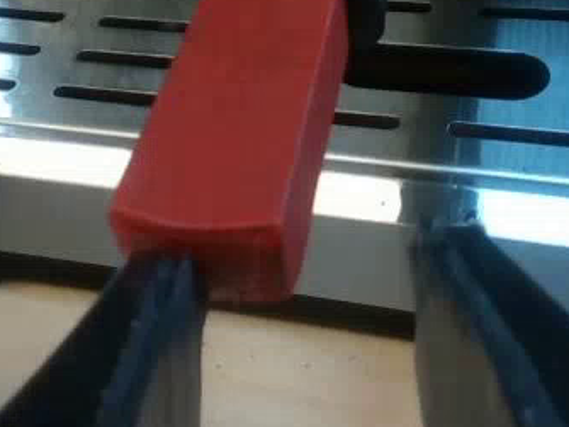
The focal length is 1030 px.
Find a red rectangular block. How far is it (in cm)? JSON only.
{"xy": [223, 170], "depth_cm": 12.2}
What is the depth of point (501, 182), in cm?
24.3
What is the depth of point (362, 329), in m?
0.28
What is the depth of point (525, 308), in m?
0.09
